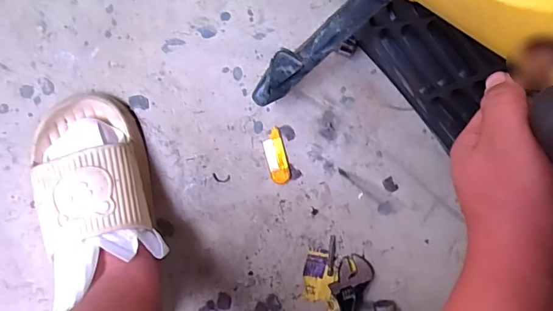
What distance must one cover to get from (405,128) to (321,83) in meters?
0.123

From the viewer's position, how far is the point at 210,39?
1.691 feet

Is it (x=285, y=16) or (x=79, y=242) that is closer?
(x=79, y=242)

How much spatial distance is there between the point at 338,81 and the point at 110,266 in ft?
1.075

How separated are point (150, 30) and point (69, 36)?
0.293ft

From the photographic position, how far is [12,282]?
20.42 inches

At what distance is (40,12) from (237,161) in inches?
10.76

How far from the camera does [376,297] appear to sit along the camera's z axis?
573 mm

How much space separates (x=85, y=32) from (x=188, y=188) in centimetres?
21.0

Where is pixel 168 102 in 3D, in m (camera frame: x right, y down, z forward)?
(-0.126, -0.061, 0.516)

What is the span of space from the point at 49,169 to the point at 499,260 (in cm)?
42.1

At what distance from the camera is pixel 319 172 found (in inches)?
21.65

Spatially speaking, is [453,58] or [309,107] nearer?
[453,58]

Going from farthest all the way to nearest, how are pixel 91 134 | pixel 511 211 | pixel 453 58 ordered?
1. pixel 91 134
2. pixel 453 58
3. pixel 511 211

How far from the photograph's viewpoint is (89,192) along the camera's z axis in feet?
1.465

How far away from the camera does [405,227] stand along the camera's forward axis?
0.573 meters

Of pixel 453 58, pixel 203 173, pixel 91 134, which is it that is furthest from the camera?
pixel 203 173

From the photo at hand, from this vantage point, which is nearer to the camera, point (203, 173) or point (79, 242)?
point (79, 242)

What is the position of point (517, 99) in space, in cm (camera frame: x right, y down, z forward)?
(14.0, -3.2, 25.8)

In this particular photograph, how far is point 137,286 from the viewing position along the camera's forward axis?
15.84 inches

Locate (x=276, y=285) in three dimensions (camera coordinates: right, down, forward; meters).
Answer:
(0.000, 0.163, 0.557)

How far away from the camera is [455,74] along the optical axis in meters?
0.404

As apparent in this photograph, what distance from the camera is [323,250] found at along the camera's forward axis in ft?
1.834
